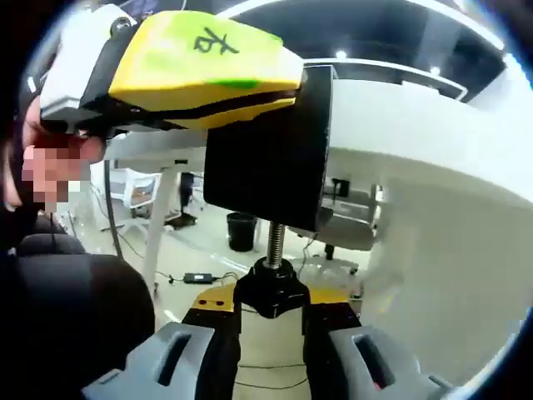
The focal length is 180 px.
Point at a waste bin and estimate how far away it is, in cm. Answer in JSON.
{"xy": [241, 232], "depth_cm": 133.9}
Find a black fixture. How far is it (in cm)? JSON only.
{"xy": [266, 158], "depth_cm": 5.3}
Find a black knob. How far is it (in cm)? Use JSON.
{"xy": [273, 290], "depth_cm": 8.2}
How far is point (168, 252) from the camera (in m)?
1.127
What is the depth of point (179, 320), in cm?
58.6
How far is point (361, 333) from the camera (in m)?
0.048
